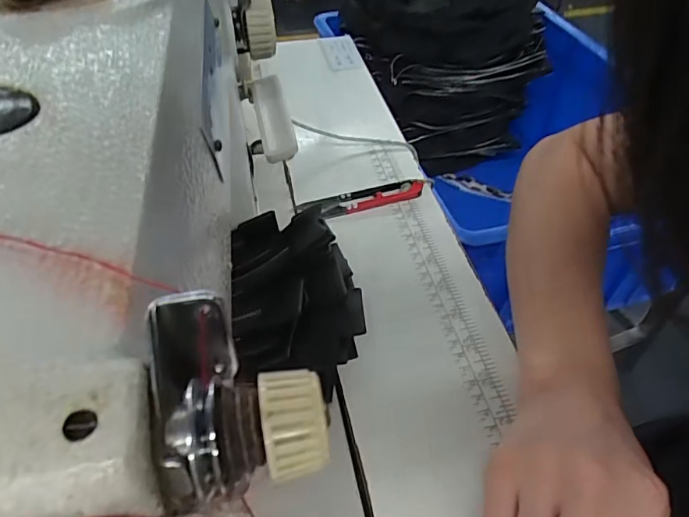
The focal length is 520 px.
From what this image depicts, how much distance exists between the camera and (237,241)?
0.346 m

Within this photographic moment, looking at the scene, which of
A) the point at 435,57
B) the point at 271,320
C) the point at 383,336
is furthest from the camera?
the point at 435,57

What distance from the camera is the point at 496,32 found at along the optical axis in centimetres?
73.1

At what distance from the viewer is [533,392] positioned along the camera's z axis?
273mm

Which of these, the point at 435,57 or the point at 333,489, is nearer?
the point at 333,489

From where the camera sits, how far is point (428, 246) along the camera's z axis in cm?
39.1

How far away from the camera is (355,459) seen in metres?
0.278

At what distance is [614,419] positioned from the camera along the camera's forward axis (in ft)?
0.799

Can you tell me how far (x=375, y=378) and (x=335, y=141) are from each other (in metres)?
0.238

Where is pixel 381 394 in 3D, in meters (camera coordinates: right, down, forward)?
(0.022, 0.081, 0.309)

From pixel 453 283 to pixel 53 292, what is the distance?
1.025 ft

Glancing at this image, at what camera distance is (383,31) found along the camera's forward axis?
680mm

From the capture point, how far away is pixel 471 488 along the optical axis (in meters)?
0.269

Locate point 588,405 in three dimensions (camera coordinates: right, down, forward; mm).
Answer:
(119, 72, 255)

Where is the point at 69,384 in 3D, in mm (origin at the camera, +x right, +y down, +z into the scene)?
(-34, 16, 64)

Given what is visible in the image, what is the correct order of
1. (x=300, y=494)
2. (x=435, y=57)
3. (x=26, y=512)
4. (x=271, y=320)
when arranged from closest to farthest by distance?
1. (x=26, y=512)
2. (x=300, y=494)
3. (x=271, y=320)
4. (x=435, y=57)

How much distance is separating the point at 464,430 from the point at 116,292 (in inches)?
9.92

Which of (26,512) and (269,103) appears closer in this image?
(26,512)

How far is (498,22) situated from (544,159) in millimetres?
425

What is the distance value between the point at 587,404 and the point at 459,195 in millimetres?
598

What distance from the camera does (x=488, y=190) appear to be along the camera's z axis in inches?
32.71

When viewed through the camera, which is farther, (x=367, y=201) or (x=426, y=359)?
(x=367, y=201)

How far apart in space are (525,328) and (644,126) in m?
0.163
